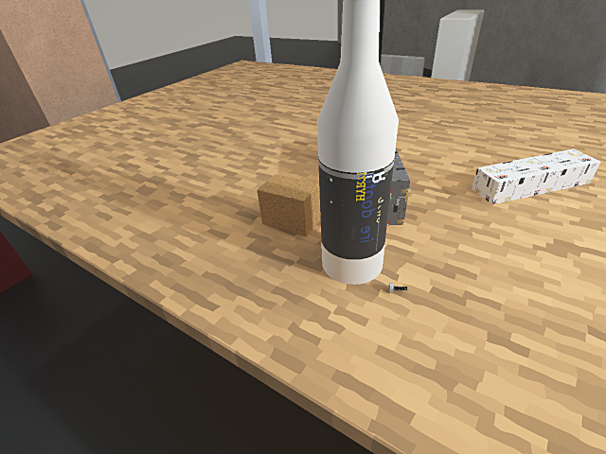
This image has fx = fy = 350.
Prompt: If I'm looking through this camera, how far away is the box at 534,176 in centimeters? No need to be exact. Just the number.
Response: 51

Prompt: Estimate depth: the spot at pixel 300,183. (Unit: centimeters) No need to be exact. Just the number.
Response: 49

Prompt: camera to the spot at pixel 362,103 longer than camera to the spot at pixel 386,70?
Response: nope

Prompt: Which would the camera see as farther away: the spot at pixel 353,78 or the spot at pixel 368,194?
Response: spot at pixel 368,194

